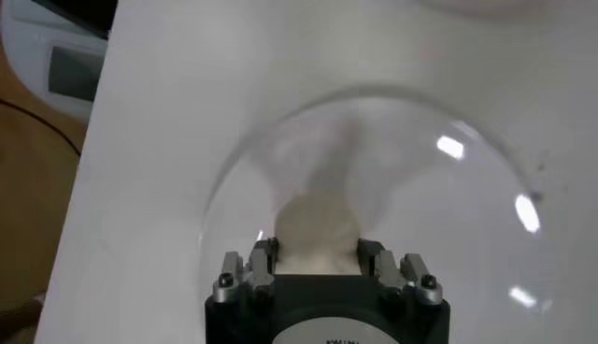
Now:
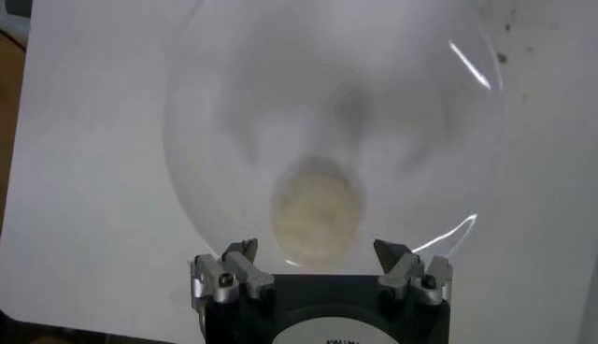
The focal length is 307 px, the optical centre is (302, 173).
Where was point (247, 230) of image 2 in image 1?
out of view
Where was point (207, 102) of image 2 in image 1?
[243, 241]
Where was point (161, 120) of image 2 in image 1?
[195, 255]
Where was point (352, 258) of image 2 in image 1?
out of view
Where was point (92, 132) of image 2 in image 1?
[126, 266]
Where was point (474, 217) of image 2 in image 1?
out of view
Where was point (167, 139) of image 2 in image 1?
[202, 278]
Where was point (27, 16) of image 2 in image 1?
[67, 94]
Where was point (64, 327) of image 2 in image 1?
out of view
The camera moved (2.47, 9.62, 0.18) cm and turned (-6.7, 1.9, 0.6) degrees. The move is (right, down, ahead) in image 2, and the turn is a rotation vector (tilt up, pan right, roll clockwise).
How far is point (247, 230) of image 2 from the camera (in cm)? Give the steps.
Same point in image 1: out of view, so can't triangulate
Estimated depth ≈ 30.4 cm
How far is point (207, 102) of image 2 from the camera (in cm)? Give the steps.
Same point in image 1: (243, 241)
Lens distortion: small
Without the rotation = (243, 241) rotated by (6.7, -1.9, -0.6) degrees = (234, 205)
Parallax in y = 205 - 102 = 103 px
Pixels from centre = 205 - 173 = 32 px
Depth = (focal length * move down - pixels from centre * move ahead) / parallax = (307 * 9.62 - 32 * 0.18) / 103 = (2953.34 - 5.76) / 103 = 2947.58 / 103 = 28.6 cm
